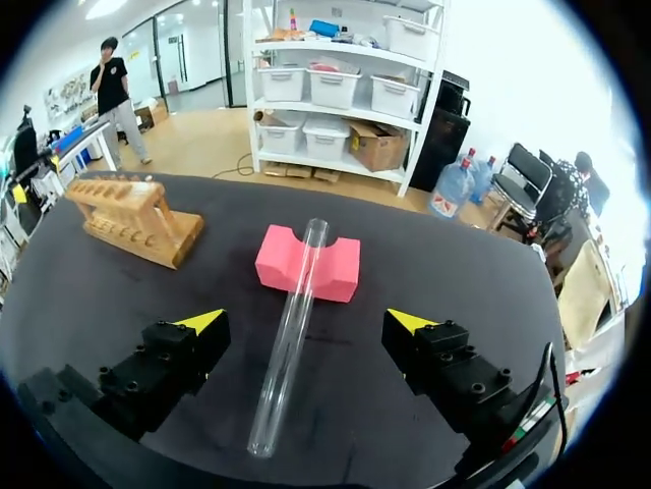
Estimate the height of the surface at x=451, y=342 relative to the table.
Measured up from the table, the surface at x=451, y=342 is at 0.106m.
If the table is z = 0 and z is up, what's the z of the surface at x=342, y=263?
The surface at x=342, y=263 is 0.040m above the table.
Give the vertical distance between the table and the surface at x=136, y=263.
The surface at x=136, y=263 is 0.000m above the table.
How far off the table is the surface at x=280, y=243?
The surface at x=280, y=243 is 0.038m above the table.
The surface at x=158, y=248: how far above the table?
The surface at x=158, y=248 is 0.016m above the table.
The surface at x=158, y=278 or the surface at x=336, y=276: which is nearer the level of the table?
Of the surface at x=158, y=278 and the surface at x=336, y=276, the surface at x=158, y=278 is lower.
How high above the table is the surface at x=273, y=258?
The surface at x=273, y=258 is 0.037m above the table.
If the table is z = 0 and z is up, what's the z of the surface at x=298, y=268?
The surface at x=298, y=268 is 0.026m above the table.
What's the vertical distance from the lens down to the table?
The lens's height over the table is 0.176m.
